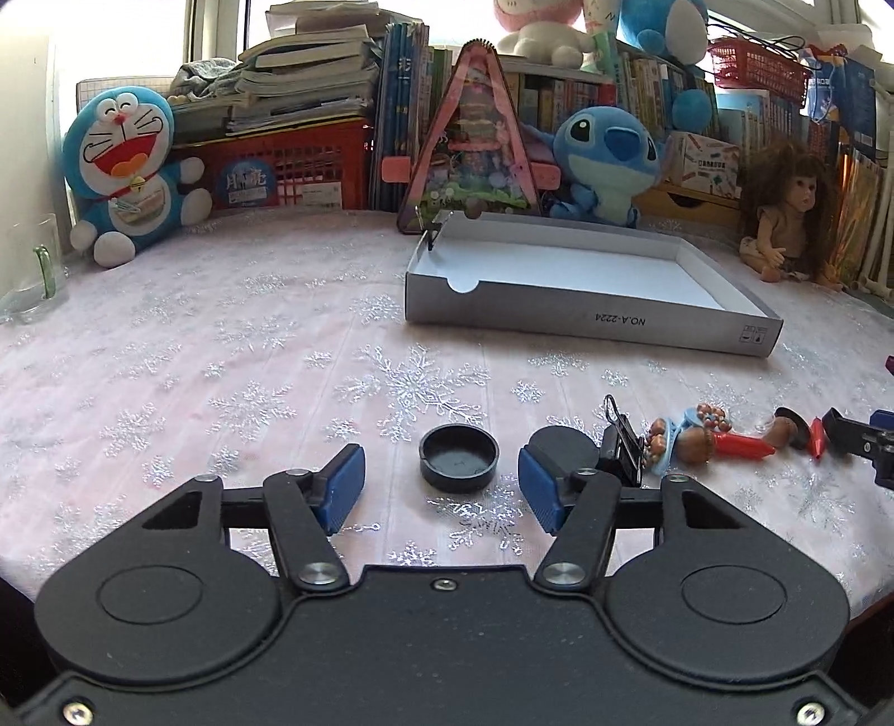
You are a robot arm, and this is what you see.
If I tell you to grab whichever is farther left in the image, which do you take, the black round cap at (457, 454) or the doll at (783, 185)?
1: the black round cap 2: the doll
Answer: 1
Reading the image from its top edge downward, does the black round cap at (457, 454) come after the doll at (783, 185)?
1: no 2: yes
Answer: 2
If someone who confuses left with right were asked to point at the object on the right here, which would they point at, the doll at (783, 185) or the black round cap at (457, 454)?
1: the doll 2: the black round cap
Answer: 2
Pulling the white shallow box at (619, 296) to centre it in the picture: is the leading edge its right or left side?
1: left 2: right
Answer: 1
Ranking the objects by how close they appear to the image's bottom edge, closest first, does the doll at (783, 185) rank above the black round cap at (457, 454)?
1: yes 2: no
Answer: 2
If a background remover erased everything farther away than the nearer of the black round cap at (457, 454) and the doll at (783, 185), would the black round cap at (457, 454) survive?
1: no 2: yes
Answer: 2
